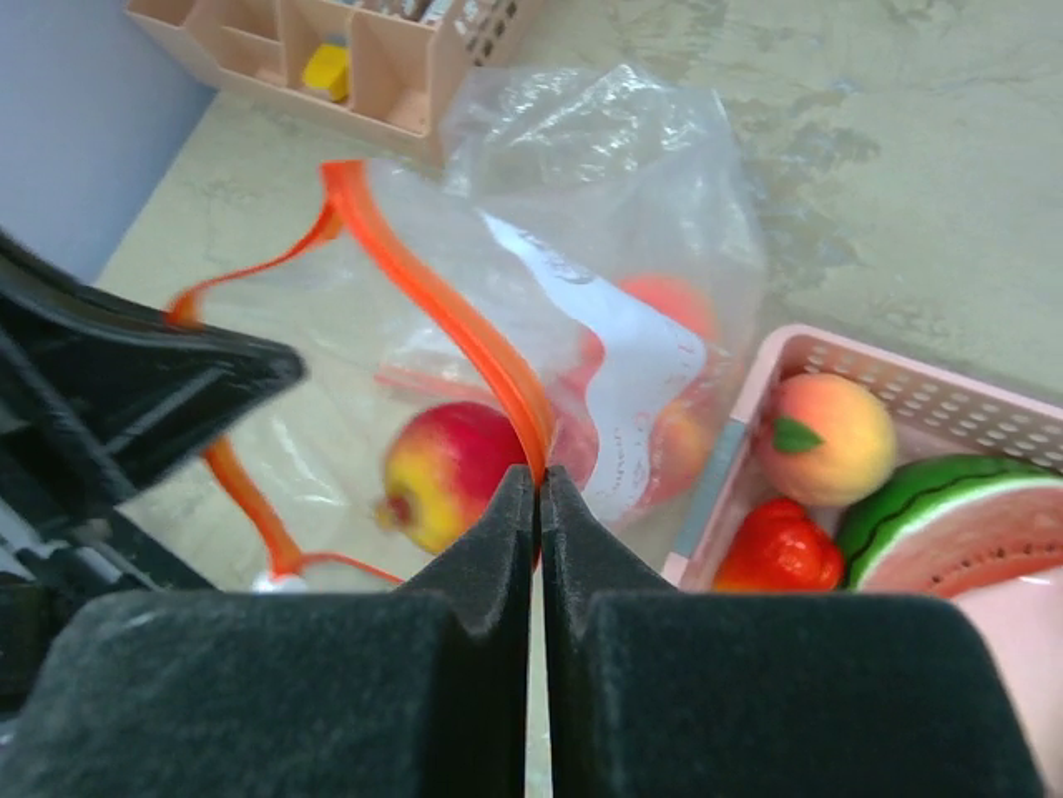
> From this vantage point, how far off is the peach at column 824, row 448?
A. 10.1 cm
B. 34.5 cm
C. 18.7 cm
B
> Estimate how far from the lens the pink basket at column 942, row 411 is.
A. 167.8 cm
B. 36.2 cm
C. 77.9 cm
B
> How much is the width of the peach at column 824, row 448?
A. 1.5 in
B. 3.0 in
B
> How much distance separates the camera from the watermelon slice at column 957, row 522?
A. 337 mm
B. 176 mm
A
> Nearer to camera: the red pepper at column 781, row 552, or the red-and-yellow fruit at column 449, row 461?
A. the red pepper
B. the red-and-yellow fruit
B
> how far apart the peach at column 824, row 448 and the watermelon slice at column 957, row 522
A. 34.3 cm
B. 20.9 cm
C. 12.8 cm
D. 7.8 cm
D
